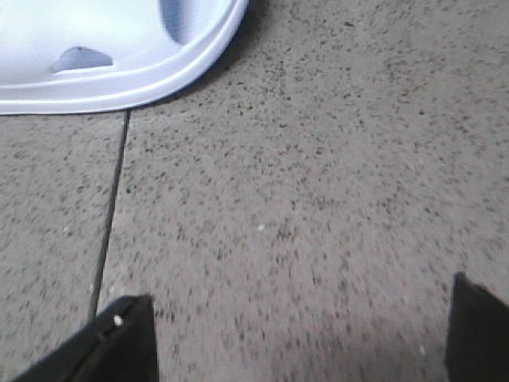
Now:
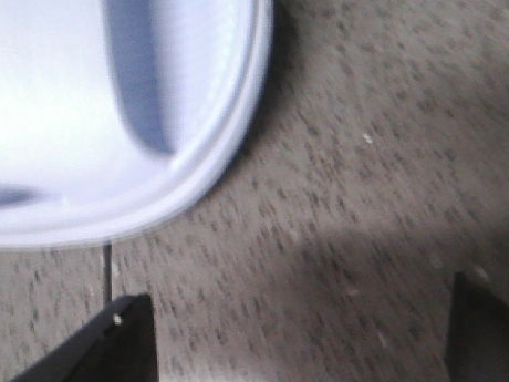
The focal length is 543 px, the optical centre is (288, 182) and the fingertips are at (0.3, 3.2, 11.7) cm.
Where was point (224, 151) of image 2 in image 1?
[215, 47]
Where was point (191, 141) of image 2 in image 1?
[197, 35]
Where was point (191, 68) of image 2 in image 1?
[201, 5]
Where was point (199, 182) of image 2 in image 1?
[197, 63]
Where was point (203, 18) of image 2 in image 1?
out of view
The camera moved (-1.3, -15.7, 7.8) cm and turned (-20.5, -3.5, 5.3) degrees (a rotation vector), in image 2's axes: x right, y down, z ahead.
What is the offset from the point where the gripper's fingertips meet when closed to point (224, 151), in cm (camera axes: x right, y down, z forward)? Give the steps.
Same point in image 1: (215, 47)
Lens distortion: small
Without the rotation = (215, 47) rotated by (20.5, 3.5, -5.3) degrees = (215, -181)
Shift in y = -181 − 151 = -332 px
Pixels from centre = -181 − 182 = -363 px
Depth = (focal length × move down − pixels from centre × move ahead) / shift = (543 × (-15.7) − (-363) × 7.8) / (-332) = (-8525.1 − (-2831.4)) / (-332) = -5693.7 / (-332) = 17.1 cm
Right of the camera = (x − centre x) × depth / focal length = (224 − 288) × 17.1 / 543 = -2.0 cm
Down from the camera = (y − centre y) × depth / focal length = (151 − 182) × 17.1 / 543 = -1.0 cm
From the fingertips = (right, down, depth) − fingertips = (-2.0, -1.0, 17.1) − (0.3, 3.2, 11.7) = (-2.3, -4.2, 5.4) cm
Between the fingers? no
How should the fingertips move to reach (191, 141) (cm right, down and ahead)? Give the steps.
Same point in image 1: (197, 35)
Lens distortion: small
Without the rotation = (197, 35) rotated by (20.5, 3.5, -5.3) degrees = (192, -194)
Shift in y = -194 − 141 = -335 px
Pixels from centre = -194 − 182 = -376 px
Depth = (focal length × move down − pixels from centre × move ahead) / shift = (543 × (-15.7) − (-376) × 7.8) / (-335) = (-8525.1 − (-2932.8)) / (-335) = -5592.3 / (-335) = 16.7 cm
Right of the camera = (x − centre x) × depth / focal length = (191 − 288) × 16.7 / 543 = -3.0 cm
Down from the camera = (y − centre y) × depth / focal length = (141 − 182) × 16.7 / 543 = -1.3 cm
From the fingertips = (right, down, depth) − fingertips = (-3.0, -1.3, 16.7) − (0.3, 3.2, 11.7) = (-3.3, -4.5, 5.0) cm
Between the fingers? no
